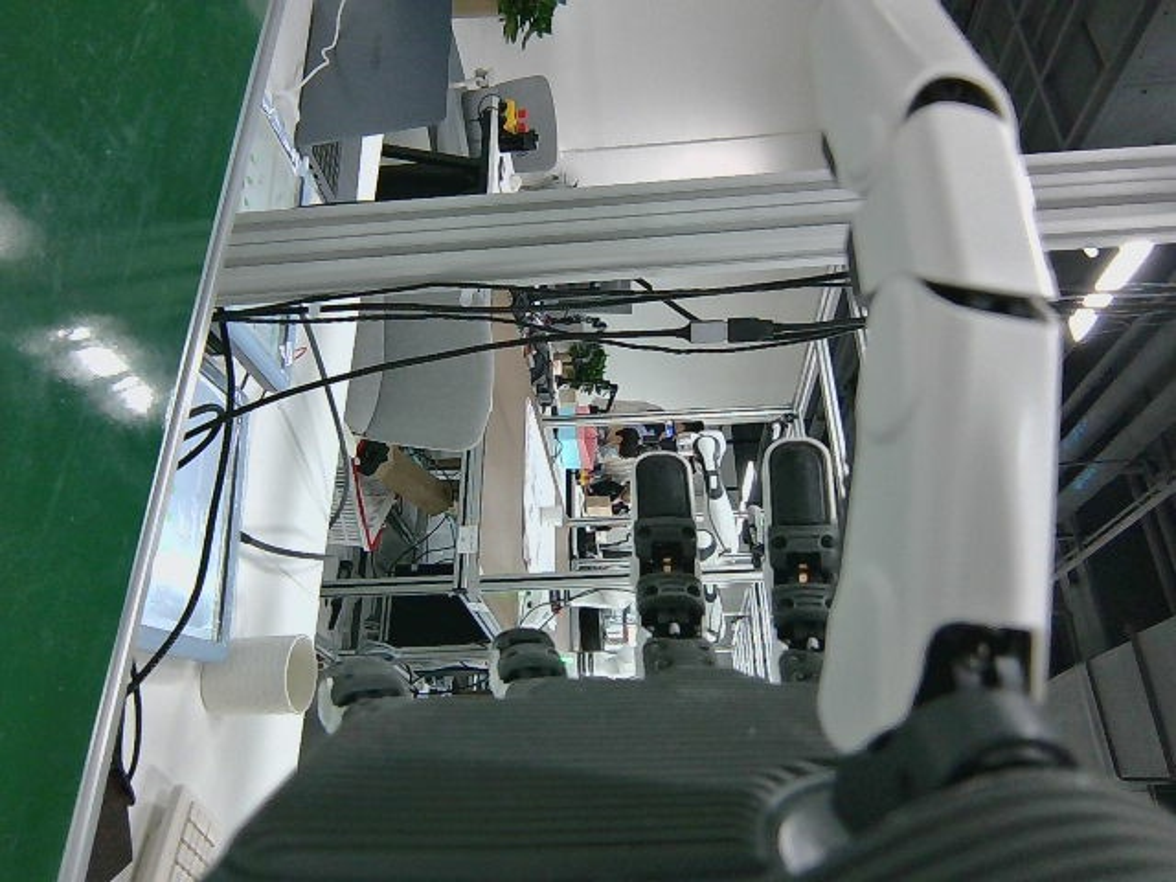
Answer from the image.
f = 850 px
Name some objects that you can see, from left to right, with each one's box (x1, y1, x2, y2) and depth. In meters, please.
1. white keyboard: [132, 785, 220, 882], 0.818 m
2. white paper roll: [200, 634, 318, 713], 0.897 m

